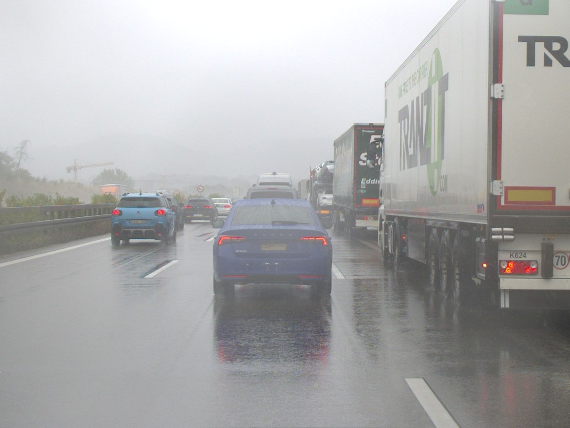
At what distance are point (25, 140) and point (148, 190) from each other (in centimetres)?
563

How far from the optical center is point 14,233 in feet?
103

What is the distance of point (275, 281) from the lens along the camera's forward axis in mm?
17055

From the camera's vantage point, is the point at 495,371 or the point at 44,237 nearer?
the point at 495,371

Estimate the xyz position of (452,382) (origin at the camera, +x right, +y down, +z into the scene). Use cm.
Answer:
(182, 181, 1320)

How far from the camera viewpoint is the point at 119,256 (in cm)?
3156

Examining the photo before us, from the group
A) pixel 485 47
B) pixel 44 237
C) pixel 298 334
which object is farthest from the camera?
pixel 44 237

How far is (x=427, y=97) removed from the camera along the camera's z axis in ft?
43.3

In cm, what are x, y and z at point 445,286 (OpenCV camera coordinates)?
(174, 78, 1328)

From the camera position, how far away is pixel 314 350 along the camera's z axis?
670 inches

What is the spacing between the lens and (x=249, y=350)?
17035 mm

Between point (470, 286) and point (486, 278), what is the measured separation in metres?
0.22

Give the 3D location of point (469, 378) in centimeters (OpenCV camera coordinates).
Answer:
(199, 176, 1314)

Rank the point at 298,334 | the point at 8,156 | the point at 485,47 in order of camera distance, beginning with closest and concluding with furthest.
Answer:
the point at 485,47 → the point at 298,334 → the point at 8,156

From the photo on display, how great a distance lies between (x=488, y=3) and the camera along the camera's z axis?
1316 cm

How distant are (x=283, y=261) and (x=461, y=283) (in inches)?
170

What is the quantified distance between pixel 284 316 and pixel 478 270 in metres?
4.36

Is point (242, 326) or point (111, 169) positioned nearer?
point (242, 326)

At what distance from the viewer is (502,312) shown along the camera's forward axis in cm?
1310

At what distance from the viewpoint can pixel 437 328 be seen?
13.2 metres

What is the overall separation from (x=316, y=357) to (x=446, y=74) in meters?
5.28

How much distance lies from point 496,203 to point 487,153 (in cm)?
55
